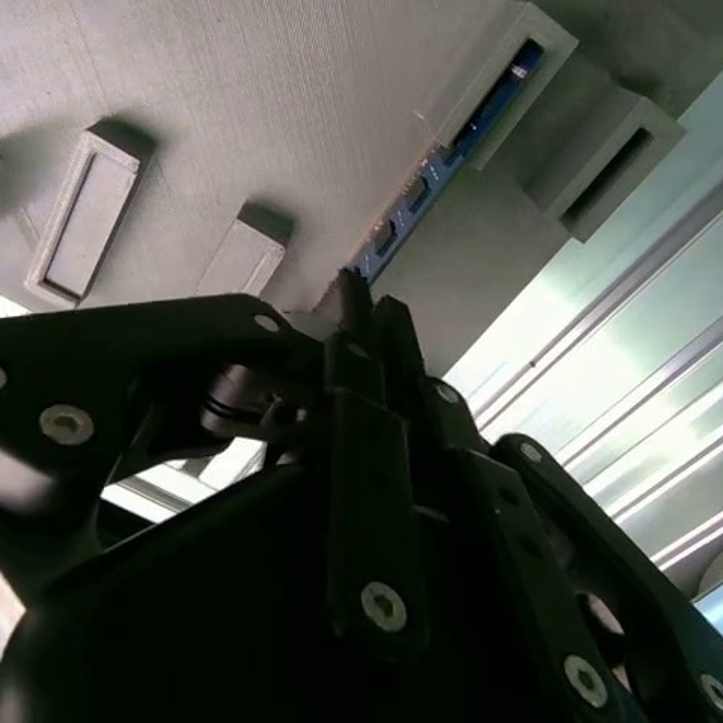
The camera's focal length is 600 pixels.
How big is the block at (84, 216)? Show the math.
Physical size ≈ 5.9 cm
Edge pixels: (48, 298), (125, 126)
Apparent size = sqrt((125 - 48)^2 + (298 - 126)^2) = 188 px
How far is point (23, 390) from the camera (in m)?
0.074
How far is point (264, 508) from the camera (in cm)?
7.9
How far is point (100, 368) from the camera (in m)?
0.084
